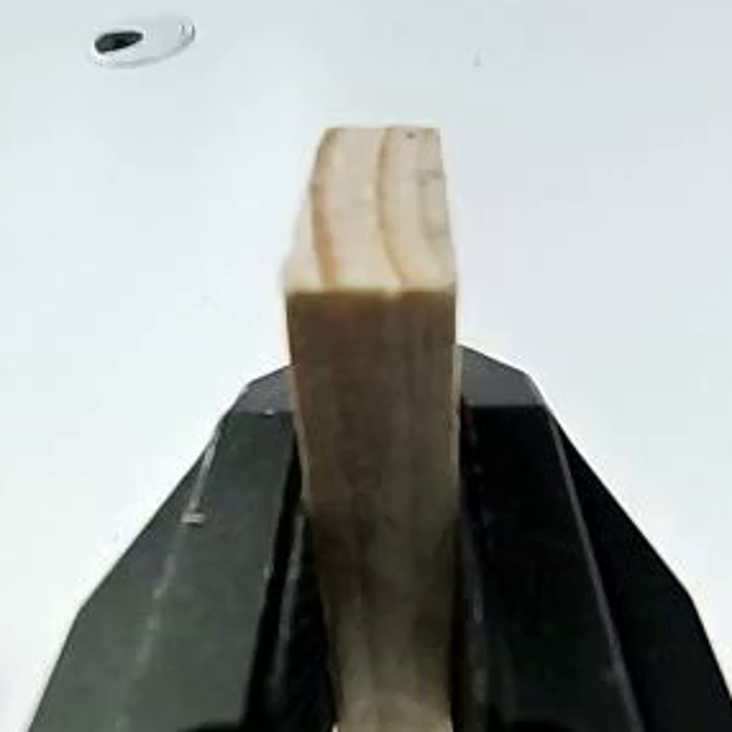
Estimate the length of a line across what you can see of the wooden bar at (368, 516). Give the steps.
True size: about 1.3 cm
Endpoints: (307, 519), (458, 512)
Size in pixels = sqrt((458 - 307)^2 + (519 - 512)^2) = 151 px
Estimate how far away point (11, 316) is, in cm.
28.6
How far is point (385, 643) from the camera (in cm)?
7.3
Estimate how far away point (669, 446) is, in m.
0.22
